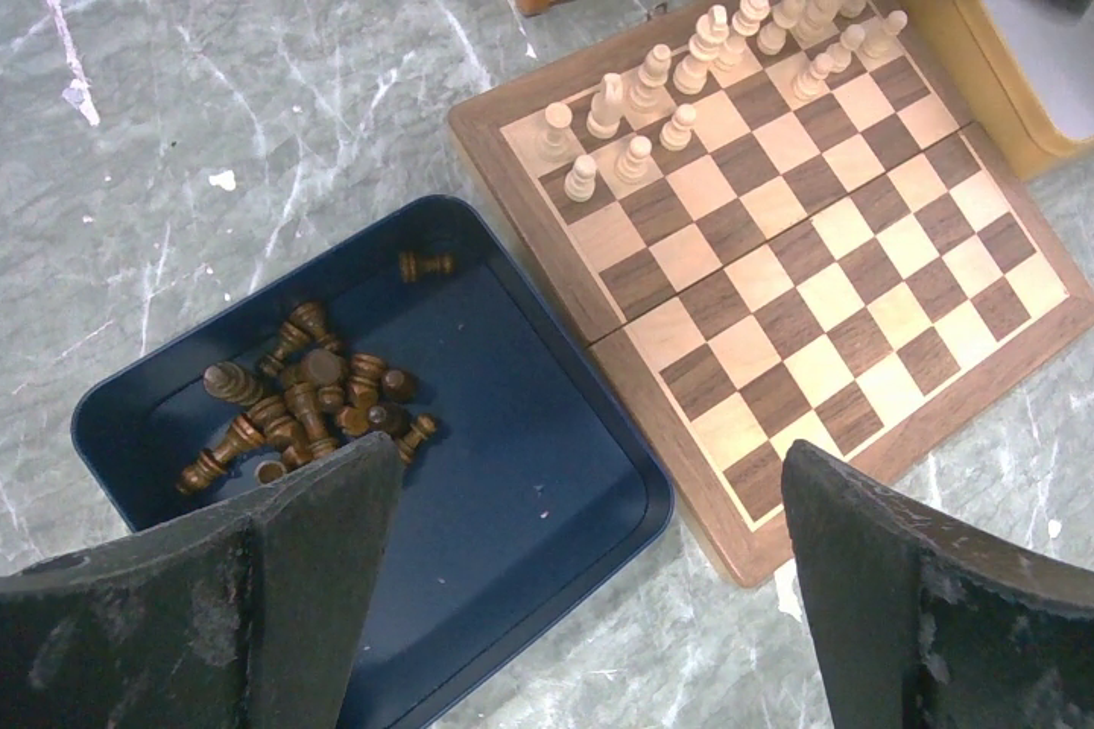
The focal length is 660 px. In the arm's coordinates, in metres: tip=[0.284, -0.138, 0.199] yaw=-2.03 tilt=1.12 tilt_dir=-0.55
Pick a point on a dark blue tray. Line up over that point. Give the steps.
Dark blue tray: pixel (538, 500)
Where the gripper would land: (528, 485)
Gap right in the image ≈ 0.005 m
Gap up in the image ≈ -0.008 m
Image right, in the arm's axes = (cos(yaw), sin(yaw)) = (cos(-2.03), sin(-2.03)) = (-0.443, -0.896)
Image up, in the arm's axes = (-sin(yaw), cos(yaw)) = (0.896, -0.443)
Move = gap right * image right + gap up * image up = 0.005 * (-0.443, -0.896) + (-0.008) * (0.896, -0.443) = (-0.009, -0.001) m
New position = tip + move = (0.284, -0.138) + (-0.009, -0.001) = (0.275, -0.139) m
Length of the move = sqrt((-0.009)^2 + (-0.001)^2) = 0.009 m
Already lined up (within 0.02 m)? 0.009 < 0.02, so yes
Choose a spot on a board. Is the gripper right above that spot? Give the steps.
Board: pixel (819, 287)
Where the gripper would land: (528, 485)
Gap right in the image ≈ 0.152 m
Gap up in the image ≈ 0.110 m
Image right, in the arm's axes = (cos(yaw), sin(yaw)) = (cos(-2.03), sin(-2.03)) = (-0.443, -0.896)
Image up, in the arm's axes = (-sin(yaw), cos(yaw)) = (0.896, -0.443)
Move = gap right * image right + gap up * image up = 0.152 * (-0.443, -0.896) + 0.110 * (0.896, -0.443) = (0.031, -0.185) m
New position = tip + move = (0.284, -0.138) + (0.031, -0.185) = (0.315, -0.323) m
Length of the move = sqrt(0.031^2 + (-0.185)^2) = 0.188 m
Lined up (within 0.02 m)? 0.188 >= 0.02, so no
